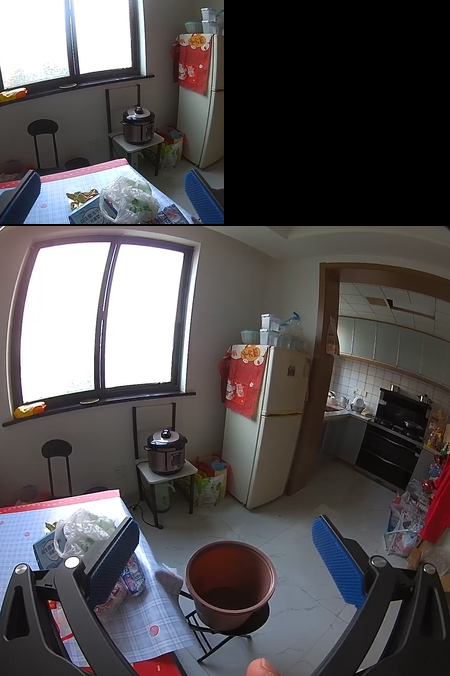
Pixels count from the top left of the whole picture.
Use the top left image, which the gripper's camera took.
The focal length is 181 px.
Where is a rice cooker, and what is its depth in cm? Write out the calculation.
Position in the image: (138, 125)
Opposite edges: (136, 144), (138, 106)
Size in the image = sqrt((138 - 136)**2 + (144 - 106)**2) = 38 px
Actual size ~ 31.8 cm
Depth = focal length * actual size / size in the image = 181 * 31.8 / 38 = 151.5 cm
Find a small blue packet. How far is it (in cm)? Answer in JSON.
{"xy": [172, 218], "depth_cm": 46.2}
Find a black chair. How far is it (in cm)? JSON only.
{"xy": [43, 127], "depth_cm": 126.8}
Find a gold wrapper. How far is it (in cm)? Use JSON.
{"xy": [81, 194], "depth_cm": 61.3}
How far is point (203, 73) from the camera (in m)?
1.452
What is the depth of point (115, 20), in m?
1.576
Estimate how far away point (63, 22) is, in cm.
135.8
